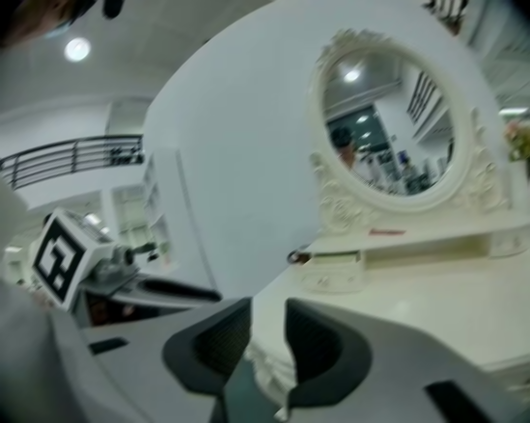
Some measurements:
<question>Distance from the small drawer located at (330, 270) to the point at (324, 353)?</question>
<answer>about 12.2 inches</answer>
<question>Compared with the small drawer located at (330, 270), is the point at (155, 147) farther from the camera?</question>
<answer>yes</answer>
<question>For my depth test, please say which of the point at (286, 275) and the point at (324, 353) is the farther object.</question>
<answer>the point at (286, 275)</answer>
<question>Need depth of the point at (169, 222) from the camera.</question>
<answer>about 45.1 inches</answer>
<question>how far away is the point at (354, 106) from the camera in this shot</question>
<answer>about 16.6 inches</answer>
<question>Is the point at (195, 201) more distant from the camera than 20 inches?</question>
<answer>yes</answer>
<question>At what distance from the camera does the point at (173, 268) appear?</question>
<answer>about 46.2 inches</answer>
